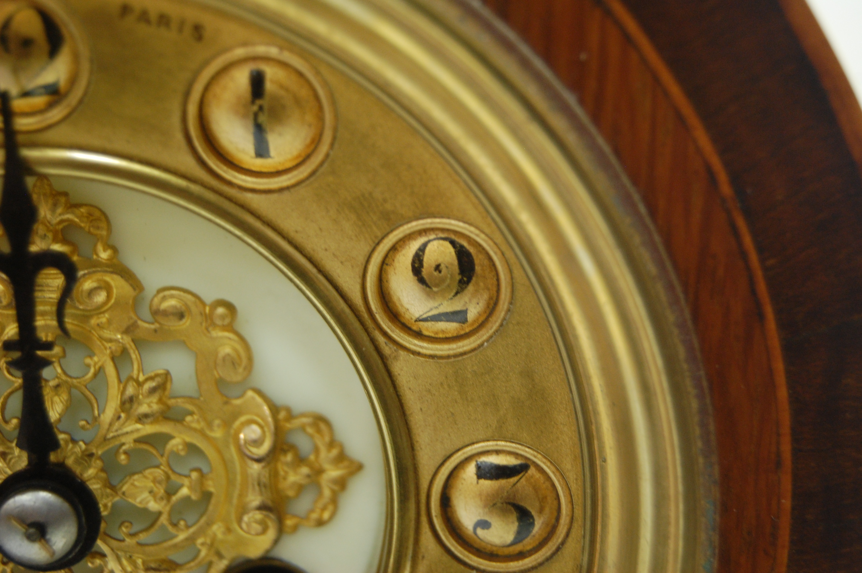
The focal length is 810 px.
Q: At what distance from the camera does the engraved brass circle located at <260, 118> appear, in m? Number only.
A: 0.078
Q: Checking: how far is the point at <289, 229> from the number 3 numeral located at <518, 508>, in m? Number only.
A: 0.036
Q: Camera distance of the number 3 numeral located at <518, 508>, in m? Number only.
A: 0.082
